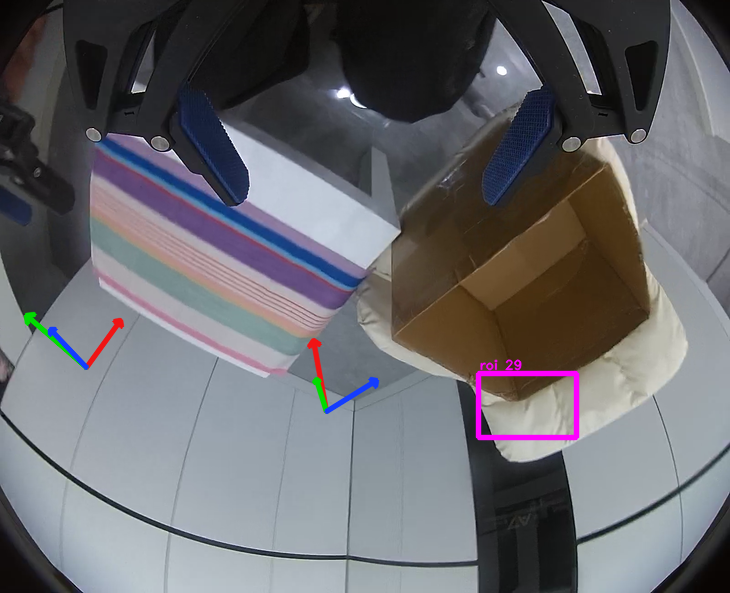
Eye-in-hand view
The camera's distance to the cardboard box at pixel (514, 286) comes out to 51.1 cm.
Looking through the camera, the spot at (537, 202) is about 20.1 cm away.
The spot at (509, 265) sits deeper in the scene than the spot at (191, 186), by 12.8 cm.
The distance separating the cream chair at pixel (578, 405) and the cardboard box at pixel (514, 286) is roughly 31.6 cm.
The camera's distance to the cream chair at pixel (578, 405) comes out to 44.1 cm.
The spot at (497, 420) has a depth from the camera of 53.7 cm.
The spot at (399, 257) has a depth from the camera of 37.7 cm.
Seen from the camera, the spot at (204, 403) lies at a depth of 106.6 cm.
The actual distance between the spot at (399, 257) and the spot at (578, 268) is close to 36.3 cm.
